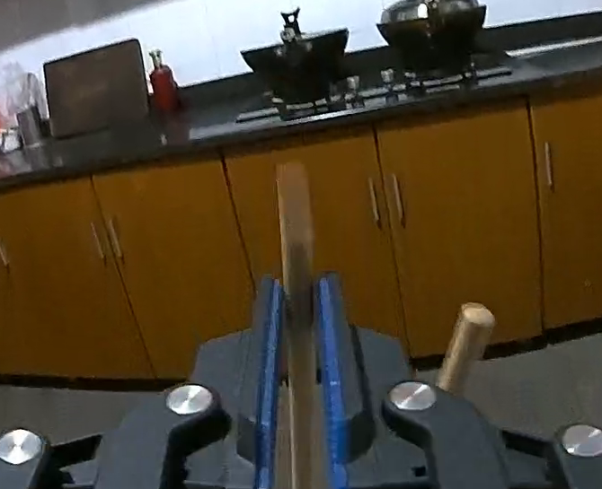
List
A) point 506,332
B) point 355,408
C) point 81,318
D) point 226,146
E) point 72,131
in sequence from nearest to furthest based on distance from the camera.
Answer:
point 355,408 < point 226,146 < point 506,332 < point 81,318 < point 72,131

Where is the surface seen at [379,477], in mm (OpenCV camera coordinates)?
(10, 32, 71)

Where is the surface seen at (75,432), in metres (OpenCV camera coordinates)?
(-0.668, 0.592, 1.517)

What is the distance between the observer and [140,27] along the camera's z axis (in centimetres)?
181.2

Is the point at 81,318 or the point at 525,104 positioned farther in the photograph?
the point at 81,318

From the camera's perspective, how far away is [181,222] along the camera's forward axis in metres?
1.432

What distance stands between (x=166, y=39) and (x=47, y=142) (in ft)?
1.962

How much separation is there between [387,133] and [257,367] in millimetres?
1240

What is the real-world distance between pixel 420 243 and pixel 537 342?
0.480 m

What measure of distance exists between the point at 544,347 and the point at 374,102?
843 mm

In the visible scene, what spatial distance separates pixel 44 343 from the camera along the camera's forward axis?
66.29 inches

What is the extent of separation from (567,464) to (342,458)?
0.102 feet

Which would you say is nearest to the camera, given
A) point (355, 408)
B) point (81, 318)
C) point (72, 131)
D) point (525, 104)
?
point (355, 408)

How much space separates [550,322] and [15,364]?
1.731 m

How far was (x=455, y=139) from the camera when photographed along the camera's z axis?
49.74 inches

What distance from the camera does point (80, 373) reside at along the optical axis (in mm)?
1714

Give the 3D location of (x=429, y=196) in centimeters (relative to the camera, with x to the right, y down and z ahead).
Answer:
(31.4, -11.2, 132.6)

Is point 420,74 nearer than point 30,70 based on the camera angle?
Yes

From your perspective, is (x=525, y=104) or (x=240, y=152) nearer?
(x=525, y=104)

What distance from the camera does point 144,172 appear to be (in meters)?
1.394

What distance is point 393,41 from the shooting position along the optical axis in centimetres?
145.4

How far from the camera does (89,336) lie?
5.374ft

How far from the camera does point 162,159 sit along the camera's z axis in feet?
4.509
